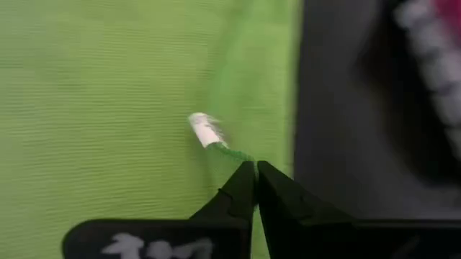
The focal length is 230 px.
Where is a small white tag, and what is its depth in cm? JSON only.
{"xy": [209, 134], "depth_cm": 13.1}
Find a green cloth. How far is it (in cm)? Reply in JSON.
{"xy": [117, 65], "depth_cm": 13.7}
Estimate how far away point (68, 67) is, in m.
0.130
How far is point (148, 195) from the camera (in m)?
0.124
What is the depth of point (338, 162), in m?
0.159
